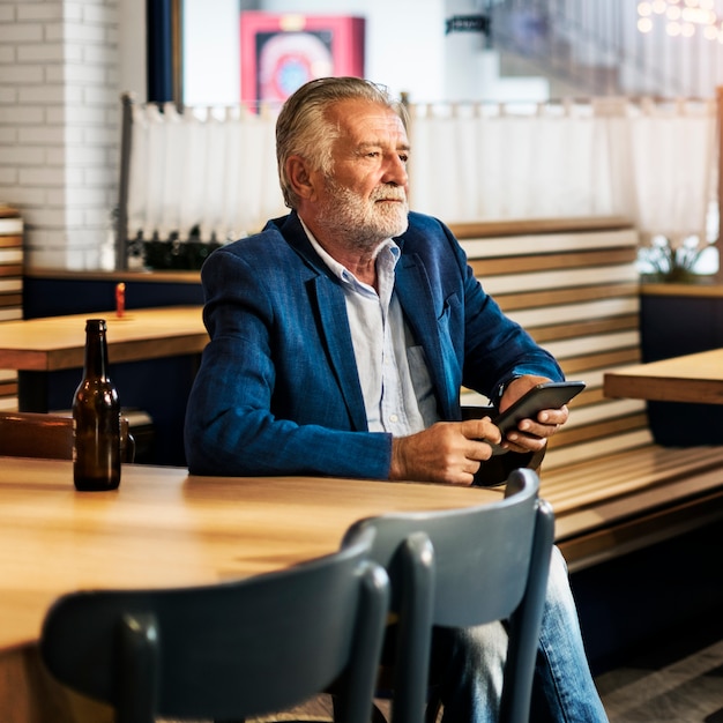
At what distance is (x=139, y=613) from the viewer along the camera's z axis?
118 cm

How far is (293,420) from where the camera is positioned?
244 centimetres

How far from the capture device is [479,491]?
2.01 metres

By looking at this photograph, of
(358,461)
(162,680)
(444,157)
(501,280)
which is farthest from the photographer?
(444,157)

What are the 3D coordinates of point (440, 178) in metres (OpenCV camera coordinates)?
(0.32, -0.75, 5.73)

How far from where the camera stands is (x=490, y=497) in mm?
1968

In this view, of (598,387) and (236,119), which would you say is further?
(236,119)

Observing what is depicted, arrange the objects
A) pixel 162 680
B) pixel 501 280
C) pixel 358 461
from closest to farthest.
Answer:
pixel 162 680 < pixel 358 461 < pixel 501 280

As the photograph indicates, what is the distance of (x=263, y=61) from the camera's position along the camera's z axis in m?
9.00

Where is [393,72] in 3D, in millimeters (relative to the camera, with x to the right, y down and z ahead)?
(213, -1940, 9375)

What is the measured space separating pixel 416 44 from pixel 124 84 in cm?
302

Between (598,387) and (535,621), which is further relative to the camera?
(598,387)

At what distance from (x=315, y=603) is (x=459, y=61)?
8.31m

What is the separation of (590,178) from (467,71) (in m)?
4.04

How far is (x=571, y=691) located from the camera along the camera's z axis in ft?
7.01

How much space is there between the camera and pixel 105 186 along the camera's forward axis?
645 cm

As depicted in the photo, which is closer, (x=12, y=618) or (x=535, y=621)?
(x=12, y=618)

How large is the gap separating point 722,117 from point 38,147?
2999mm

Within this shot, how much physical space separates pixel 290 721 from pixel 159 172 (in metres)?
4.47

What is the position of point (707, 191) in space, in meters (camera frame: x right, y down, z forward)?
(1.27, -0.62, 5.13)

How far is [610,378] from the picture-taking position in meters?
3.54

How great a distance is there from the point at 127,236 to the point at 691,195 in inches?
99.3

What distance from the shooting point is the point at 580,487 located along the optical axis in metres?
4.06
